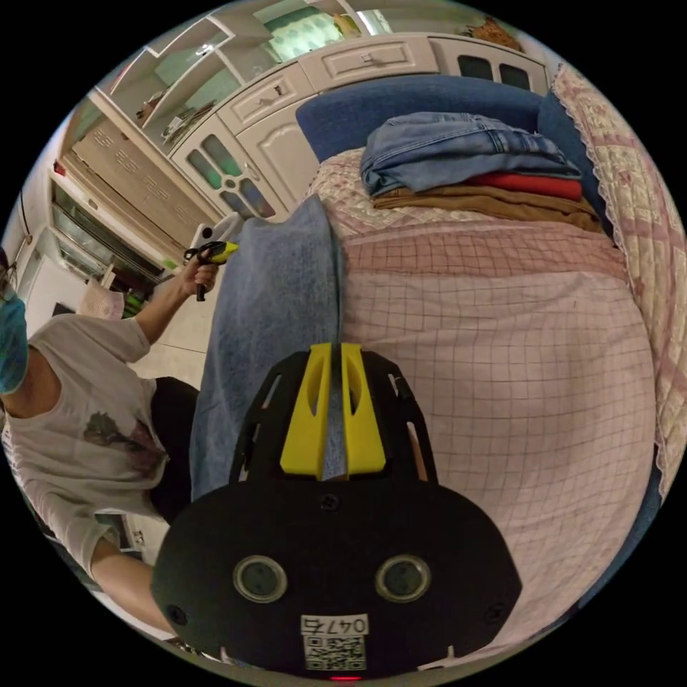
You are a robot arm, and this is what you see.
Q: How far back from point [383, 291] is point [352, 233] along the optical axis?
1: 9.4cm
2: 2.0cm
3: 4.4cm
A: 1
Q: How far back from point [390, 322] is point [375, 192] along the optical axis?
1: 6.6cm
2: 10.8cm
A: 2
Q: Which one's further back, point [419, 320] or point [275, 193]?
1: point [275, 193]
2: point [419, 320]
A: 1
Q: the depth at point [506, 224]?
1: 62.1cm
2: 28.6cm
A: 2
